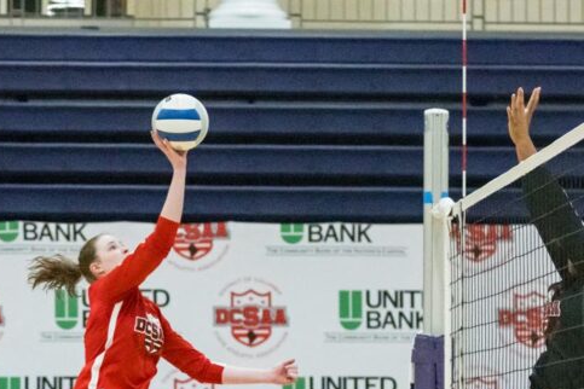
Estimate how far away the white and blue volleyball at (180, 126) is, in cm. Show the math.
Opposite edges: (151, 122), (209, 122)
Real size ≈ 24.1 cm
Size in pixels = 209 - 151 = 58 px
Focal length ≈ 2920 px
Distance = focal length · real size / size in pixels = 2920 · 24.1 / 58 = 1213.3 cm
